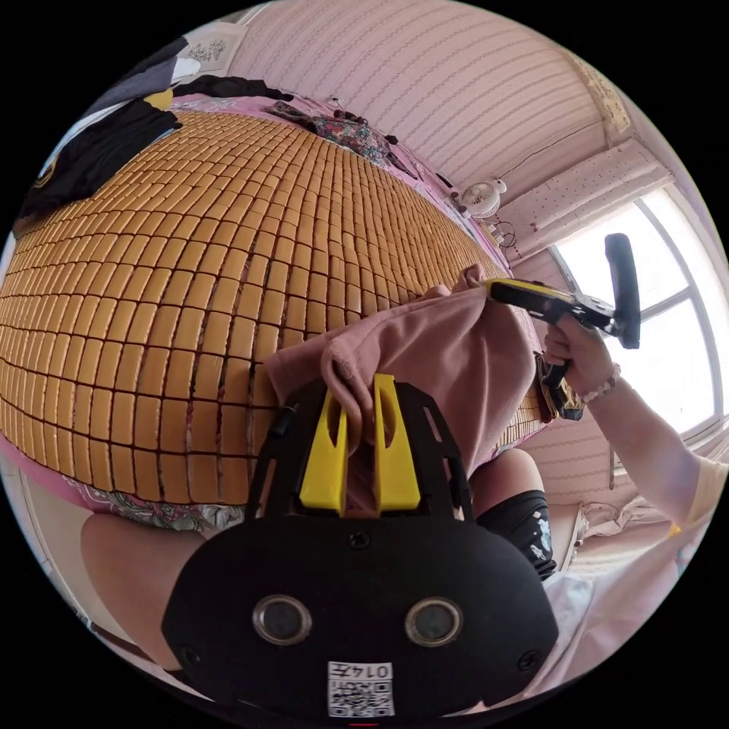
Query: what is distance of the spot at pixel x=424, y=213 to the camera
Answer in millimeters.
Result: 682 mm.
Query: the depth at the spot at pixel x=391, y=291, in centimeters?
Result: 38.4 cm.
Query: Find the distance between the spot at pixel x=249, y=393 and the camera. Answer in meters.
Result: 0.200 m.
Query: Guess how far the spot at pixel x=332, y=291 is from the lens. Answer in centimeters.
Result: 30.3 cm.
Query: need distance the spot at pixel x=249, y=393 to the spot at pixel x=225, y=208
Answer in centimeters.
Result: 29.7 cm.
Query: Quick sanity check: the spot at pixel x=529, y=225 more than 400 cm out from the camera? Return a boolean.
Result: False
